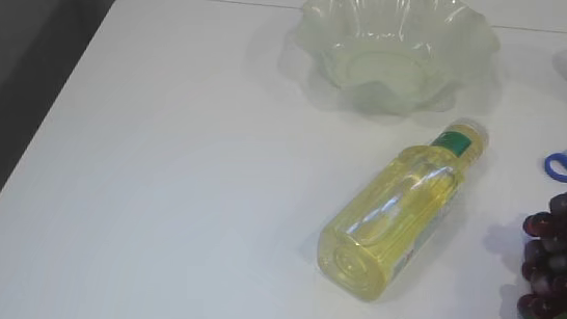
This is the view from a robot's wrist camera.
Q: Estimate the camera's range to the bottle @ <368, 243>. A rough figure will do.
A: 15 in
